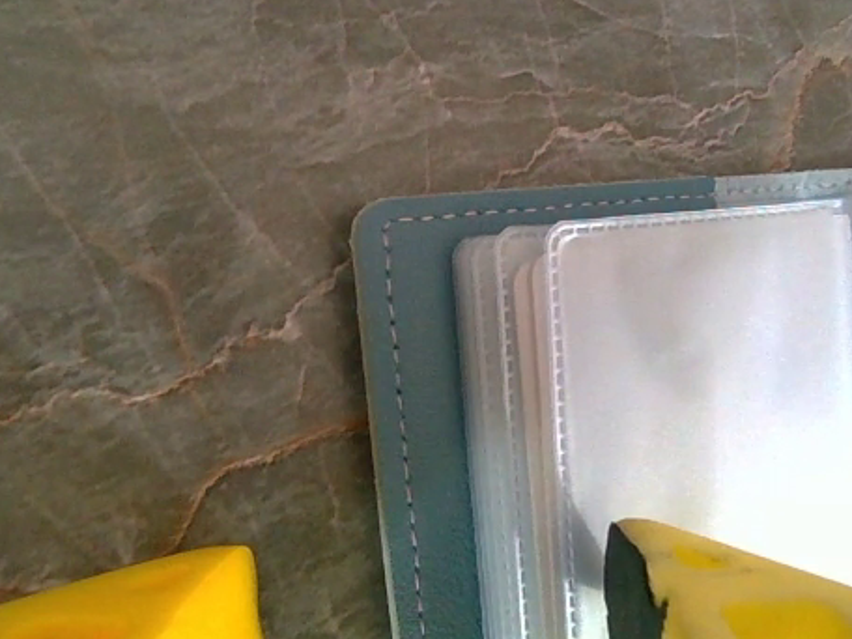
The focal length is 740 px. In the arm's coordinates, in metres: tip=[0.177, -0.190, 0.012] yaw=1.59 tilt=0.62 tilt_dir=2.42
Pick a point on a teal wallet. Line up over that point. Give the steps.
Teal wallet: pixel (400, 400)
Spot straight below the gripper: (433, 558)
Error right in the picture: about -0.005 m
Error up in the picture: about 0.020 m
Picture right, in the arm's axes = (cos(yaw), sin(yaw)) = (cos(1.59), sin(1.59)) = (-0.019, 1.000)
Picture up, in the arm's axes = (-sin(yaw), cos(yaw)) = (-1.000, -0.019)
Move = error right * picture right + error up * picture up = -0.005 * (-0.019, 1.000) + 0.020 * (-1.000, -0.019) = (-0.020, -0.005) m
Goal = tip + move = (0.177, -0.190) + (-0.020, -0.005) = (0.157, -0.195) m
Distance to move = sqrt((-0.020)^2 + (-0.005)^2) = 0.021 m
Lined up before moving (within 0.02 m)? 0.021 >= 0.02, so no
